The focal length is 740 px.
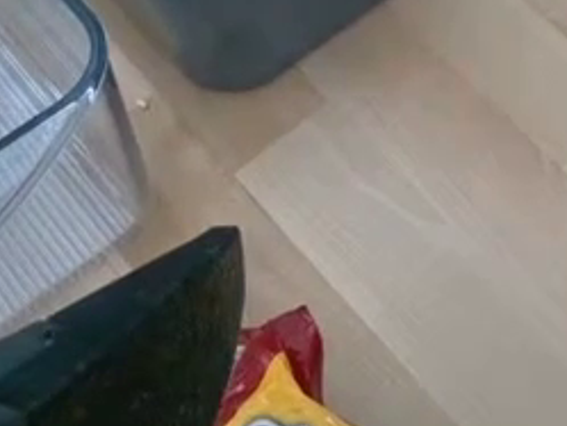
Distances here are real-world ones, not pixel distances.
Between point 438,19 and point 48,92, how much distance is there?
158 mm

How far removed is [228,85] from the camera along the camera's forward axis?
29.2 centimetres

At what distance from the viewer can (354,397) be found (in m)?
0.249

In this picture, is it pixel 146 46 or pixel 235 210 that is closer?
pixel 235 210

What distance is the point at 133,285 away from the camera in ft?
0.295

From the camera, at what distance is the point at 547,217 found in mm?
263

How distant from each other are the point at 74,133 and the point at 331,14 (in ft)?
0.351

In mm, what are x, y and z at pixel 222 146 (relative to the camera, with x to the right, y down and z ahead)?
(-22, -25, 289)

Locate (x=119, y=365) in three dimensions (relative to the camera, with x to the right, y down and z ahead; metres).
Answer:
(-0.015, 0.014, 0.076)

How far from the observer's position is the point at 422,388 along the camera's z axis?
247 millimetres

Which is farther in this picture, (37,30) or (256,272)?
(37,30)

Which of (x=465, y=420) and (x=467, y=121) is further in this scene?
(x=467, y=121)

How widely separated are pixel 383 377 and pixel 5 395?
0.639 feet

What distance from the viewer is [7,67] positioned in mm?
312

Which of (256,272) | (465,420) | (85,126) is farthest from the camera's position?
(85,126)

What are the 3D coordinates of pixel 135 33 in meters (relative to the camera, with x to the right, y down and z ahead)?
(-0.059, -0.074, 0.313)

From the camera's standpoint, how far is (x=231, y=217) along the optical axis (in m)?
0.277

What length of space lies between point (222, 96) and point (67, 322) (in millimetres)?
223

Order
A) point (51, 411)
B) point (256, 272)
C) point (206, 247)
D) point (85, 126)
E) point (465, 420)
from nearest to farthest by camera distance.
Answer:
point (51, 411)
point (206, 247)
point (465, 420)
point (256, 272)
point (85, 126)

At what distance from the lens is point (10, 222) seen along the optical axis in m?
0.286

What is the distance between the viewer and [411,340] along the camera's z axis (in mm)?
253

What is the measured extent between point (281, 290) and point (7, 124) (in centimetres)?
12.5
